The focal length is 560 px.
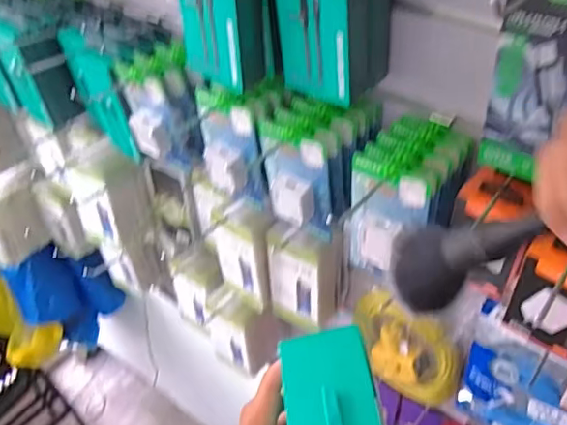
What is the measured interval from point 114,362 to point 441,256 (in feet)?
7.209

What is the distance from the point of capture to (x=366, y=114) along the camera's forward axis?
0.603 m

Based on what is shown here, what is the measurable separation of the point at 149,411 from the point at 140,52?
1.656m

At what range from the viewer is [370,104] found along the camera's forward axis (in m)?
0.604

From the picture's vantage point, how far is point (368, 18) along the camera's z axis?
507 mm

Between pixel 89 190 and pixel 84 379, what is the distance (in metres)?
1.502

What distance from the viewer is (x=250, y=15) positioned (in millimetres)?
527

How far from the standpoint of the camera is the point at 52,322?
4.947 feet

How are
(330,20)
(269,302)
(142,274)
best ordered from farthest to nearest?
1. (142,274)
2. (269,302)
3. (330,20)

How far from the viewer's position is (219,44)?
551 mm

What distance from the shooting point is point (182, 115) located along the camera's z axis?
0.708 m

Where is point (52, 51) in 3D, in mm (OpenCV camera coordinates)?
(-328, -231, 850)

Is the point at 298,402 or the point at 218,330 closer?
the point at 298,402

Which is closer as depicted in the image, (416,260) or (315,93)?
(416,260)

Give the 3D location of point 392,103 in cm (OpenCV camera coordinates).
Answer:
(12.0, -11.9, 60.3)

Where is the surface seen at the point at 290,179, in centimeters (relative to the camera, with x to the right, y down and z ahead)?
(1.0, -3.6, 61.0)

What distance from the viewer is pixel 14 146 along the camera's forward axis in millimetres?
1134

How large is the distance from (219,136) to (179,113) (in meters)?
0.074

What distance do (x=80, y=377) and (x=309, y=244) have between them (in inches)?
68.94

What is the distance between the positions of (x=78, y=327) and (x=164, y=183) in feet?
2.570

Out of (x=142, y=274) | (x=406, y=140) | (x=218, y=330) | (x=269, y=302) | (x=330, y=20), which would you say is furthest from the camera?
(x=142, y=274)

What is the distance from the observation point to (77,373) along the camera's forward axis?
2209 mm

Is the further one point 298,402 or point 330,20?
point 330,20
